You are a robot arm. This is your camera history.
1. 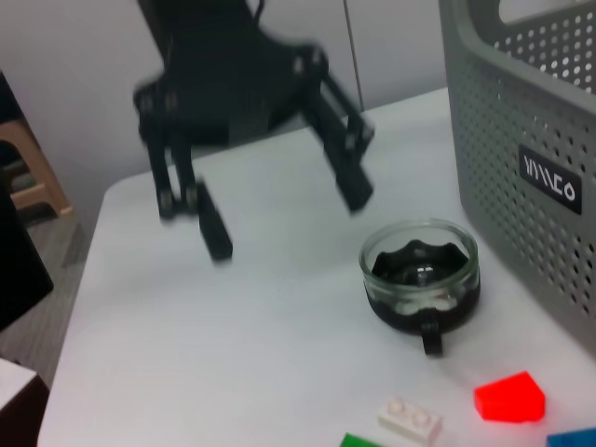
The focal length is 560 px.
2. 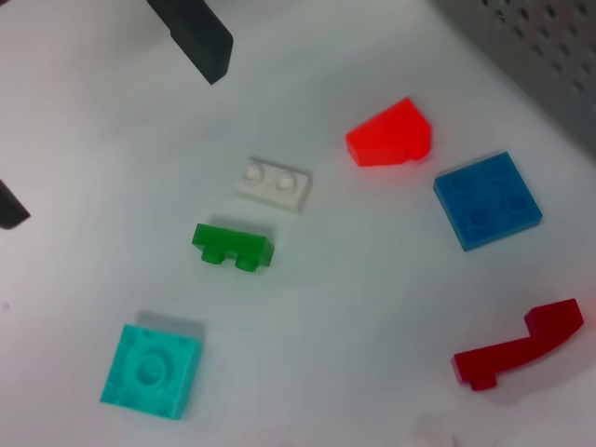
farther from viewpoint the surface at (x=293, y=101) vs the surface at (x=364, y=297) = The surface at (x=293, y=101)
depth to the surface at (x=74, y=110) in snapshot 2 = 0.29 m
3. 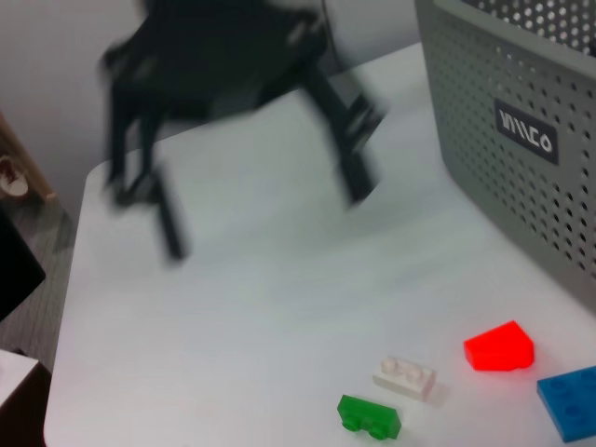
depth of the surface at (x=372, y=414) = 0.30 m
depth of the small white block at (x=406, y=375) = 0.31 m
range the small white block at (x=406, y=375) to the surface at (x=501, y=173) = 0.13 m
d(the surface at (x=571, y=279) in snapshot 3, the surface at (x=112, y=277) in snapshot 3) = 0.36 m
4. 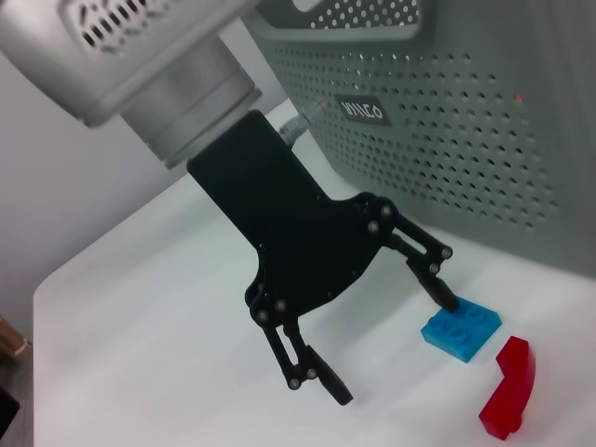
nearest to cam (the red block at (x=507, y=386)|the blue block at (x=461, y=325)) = The red block
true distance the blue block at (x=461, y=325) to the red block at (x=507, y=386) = 0.05 m
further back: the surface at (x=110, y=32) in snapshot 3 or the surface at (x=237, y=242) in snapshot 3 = The surface at (x=110, y=32) in snapshot 3
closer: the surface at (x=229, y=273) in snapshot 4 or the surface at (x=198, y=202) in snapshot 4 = The surface at (x=229, y=273) in snapshot 4
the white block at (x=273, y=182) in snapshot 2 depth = 0.25 m
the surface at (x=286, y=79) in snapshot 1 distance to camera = 0.29 m
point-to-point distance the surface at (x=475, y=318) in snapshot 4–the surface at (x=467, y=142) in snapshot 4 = 0.10 m
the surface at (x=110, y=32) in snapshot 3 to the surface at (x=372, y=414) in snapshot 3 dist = 0.52 m
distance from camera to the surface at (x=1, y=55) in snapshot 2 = 0.31 m
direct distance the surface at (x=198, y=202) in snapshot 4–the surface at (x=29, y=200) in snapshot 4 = 0.22 m
